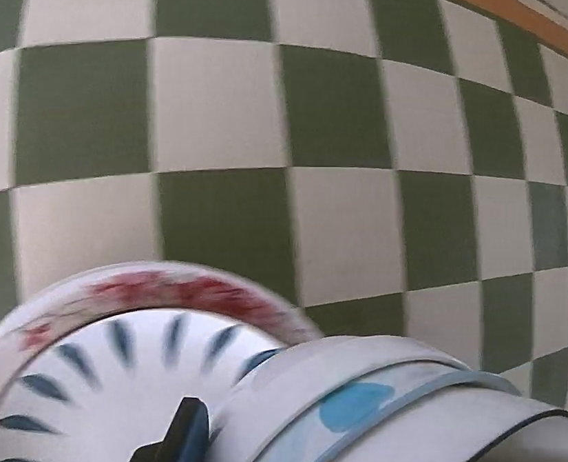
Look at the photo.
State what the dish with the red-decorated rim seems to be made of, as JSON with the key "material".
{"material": "glazed ceramic"}
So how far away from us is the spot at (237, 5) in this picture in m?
0.238 meters, roughly.
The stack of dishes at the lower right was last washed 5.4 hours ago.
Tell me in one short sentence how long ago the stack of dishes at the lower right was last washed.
It was last washed 5.4 hours ago.
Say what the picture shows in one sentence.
White dishes with red and blue decorations sit at the bottom of the view, against a green-and-white checked surface.
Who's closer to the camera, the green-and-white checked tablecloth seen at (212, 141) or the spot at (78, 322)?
The spot at (78, 322) is nearer.
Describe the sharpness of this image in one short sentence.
The image is somewhat soft and blurry, with little fine detail.
